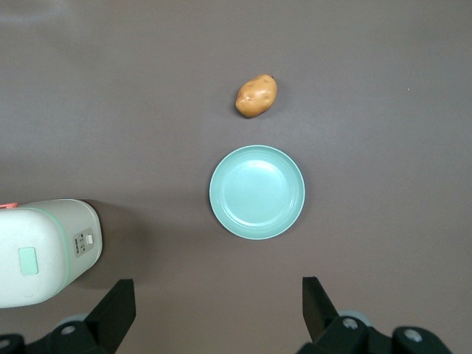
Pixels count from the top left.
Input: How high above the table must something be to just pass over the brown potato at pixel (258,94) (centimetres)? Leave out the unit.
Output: 5.5
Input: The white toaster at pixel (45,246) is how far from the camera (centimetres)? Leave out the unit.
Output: 45.0
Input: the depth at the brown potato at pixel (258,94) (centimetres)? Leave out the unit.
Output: 54.3
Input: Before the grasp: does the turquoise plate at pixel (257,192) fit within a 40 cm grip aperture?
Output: Yes.
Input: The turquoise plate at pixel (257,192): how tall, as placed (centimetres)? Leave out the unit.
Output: 1.9
